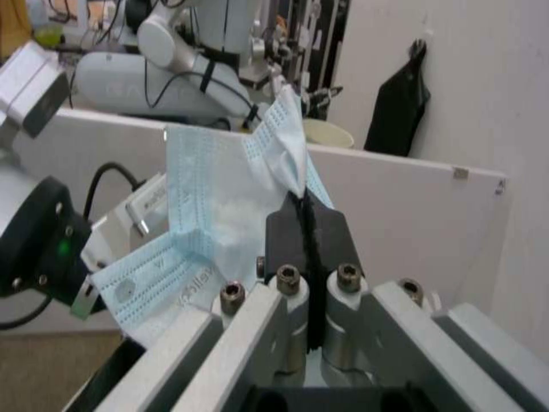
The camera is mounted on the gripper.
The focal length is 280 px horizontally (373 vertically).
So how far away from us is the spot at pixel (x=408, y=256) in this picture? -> roughly 751 millimeters
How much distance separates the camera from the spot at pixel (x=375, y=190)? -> roughly 652 millimeters
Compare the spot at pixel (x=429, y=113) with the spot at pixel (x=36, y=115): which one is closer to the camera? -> the spot at pixel (x=36, y=115)
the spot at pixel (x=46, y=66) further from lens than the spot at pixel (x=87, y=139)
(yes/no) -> no
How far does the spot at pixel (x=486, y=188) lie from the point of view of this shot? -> roughly 712 millimeters
